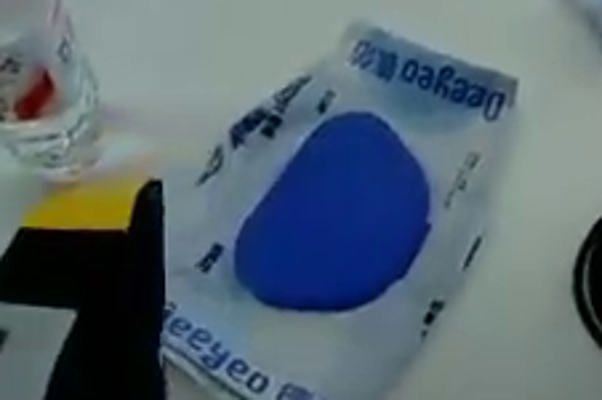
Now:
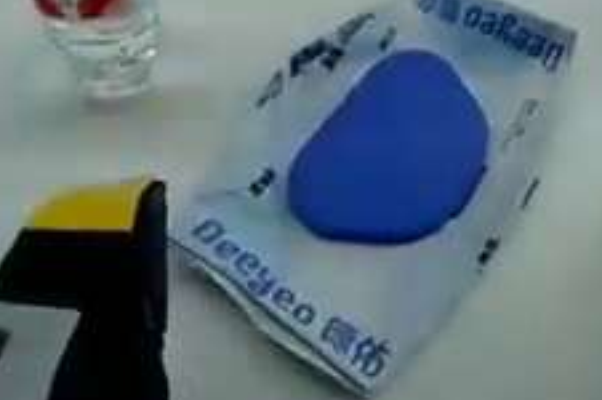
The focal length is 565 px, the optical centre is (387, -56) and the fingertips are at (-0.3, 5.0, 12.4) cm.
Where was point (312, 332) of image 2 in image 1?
[267, 399]
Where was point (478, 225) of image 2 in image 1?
[423, 285]
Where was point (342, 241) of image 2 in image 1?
[291, 310]
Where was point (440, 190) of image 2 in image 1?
[385, 253]
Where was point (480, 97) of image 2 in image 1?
[421, 154]
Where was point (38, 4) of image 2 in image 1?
out of view
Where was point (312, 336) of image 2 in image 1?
out of view
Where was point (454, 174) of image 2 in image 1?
[397, 235]
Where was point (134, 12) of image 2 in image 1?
[69, 108]
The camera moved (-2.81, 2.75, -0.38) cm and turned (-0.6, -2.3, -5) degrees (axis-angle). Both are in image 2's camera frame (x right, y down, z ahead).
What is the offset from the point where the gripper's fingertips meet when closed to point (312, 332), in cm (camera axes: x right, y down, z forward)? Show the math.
Match in image 1: (267, 399)
Lens distortion: too large to triangulate
Depth by eye ≈ 16.9 cm
Right of the camera ≈ -2.7 cm
Down from the camera ≈ 14.1 cm
From the fingertips = (right, down, depth) - fingertips = (-2.7, 14.1, 16.9) - (-0.3, 5.0, 12.4) = (-2.4, 9.1, 4.5) cm
Is that point where the fingertips would close? no
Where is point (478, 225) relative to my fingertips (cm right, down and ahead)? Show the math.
Match in image 1: (423, 285)
Lens distortion: too large to triangulate
Depth by eye ≈ 22.4 cm
Right of the camera ≈ 4.0 cm
Down from the camera ≈ 12.3 cm
From the fingertips = (right, down, depth) - fingertips = (4.0, 12.3, 22.4) - (-0.3, 5.0, 12.4) = (4.3, 7.3, 10.0) cm
Is that point where the fingertips would close? no
